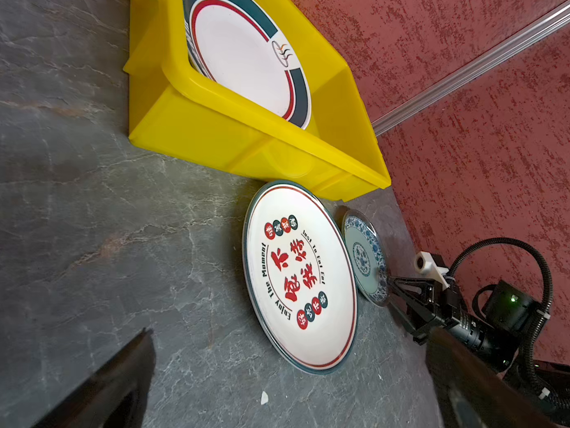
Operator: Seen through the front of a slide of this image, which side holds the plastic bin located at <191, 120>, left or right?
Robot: Left.
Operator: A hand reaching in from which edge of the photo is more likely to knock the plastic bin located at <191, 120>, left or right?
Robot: Left.
